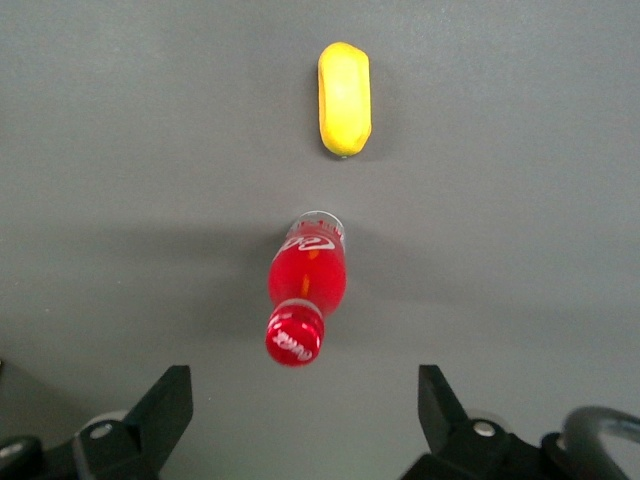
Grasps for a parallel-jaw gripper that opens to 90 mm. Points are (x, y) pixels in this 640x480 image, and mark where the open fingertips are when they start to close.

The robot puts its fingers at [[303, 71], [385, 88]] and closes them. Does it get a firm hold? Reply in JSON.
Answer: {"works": true}

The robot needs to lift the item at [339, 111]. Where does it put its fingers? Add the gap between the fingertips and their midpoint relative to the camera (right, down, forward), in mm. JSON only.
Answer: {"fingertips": [[308, 102], [381, 101]], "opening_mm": 59, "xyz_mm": [16, -111, 310]}

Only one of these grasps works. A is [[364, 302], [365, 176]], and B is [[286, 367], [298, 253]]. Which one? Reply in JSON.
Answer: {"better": "B", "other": "misses"}

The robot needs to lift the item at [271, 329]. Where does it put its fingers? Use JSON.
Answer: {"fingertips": [[261, 289], [343, 319]]}

